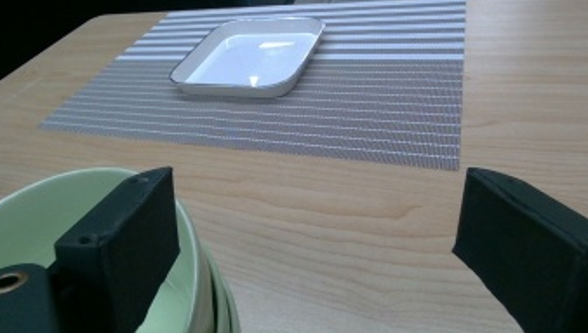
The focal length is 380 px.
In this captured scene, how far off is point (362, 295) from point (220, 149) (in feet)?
0.598

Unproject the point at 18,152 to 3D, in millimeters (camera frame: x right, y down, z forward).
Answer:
(-297, -15, 397)

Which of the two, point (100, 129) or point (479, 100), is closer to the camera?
point (479, 100)

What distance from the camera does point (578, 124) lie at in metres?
0.282

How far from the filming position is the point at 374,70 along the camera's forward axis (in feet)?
1.252

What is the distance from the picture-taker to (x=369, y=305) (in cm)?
21.3

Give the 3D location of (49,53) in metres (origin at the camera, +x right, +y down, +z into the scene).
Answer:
(-0.391, -0.181, 0.591)

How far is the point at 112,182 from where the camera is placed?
6.07 inches

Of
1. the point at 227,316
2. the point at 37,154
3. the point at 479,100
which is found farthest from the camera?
the point at 37,154

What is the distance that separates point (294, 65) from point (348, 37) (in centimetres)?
8.0

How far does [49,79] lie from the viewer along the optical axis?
1.698 ft

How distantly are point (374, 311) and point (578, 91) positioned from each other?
0.252 metres

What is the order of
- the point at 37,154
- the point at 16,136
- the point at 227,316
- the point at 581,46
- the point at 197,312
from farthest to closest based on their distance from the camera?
the point at 16,136 > the point at 37,154 > the point at 581,46 > the point at 227,316 > the point at 197,312

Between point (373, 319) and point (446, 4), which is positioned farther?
point (446, 4)

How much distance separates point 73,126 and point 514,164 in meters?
0.428

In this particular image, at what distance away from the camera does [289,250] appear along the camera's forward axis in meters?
0.248

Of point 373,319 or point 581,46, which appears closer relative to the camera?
point 373,319

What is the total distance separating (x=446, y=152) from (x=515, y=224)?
0.721ft

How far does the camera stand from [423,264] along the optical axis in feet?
0.741

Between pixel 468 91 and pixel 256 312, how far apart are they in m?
0.256

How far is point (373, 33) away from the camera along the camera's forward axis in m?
0.437

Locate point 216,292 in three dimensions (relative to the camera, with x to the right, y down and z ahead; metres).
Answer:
(-0.029, 0.046, 0.139)

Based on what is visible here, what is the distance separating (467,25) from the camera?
0.414 metres
